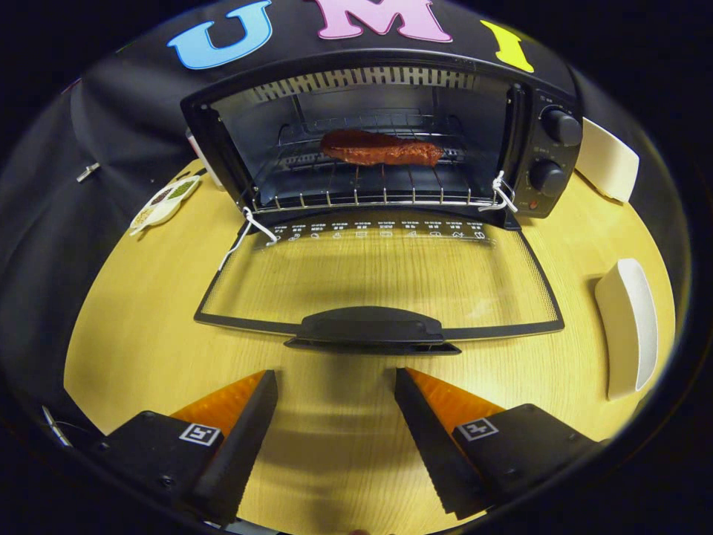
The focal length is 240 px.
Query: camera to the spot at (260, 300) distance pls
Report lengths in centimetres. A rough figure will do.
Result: 20 centimetres
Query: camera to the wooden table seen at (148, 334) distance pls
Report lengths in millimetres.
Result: 195 millimetres
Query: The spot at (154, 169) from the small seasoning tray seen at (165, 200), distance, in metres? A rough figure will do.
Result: 0.44 metres
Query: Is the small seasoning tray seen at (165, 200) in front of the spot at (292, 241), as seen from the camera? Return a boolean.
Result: False
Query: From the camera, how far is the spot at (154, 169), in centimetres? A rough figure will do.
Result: 56 centimetres
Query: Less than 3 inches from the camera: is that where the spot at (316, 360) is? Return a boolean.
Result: False
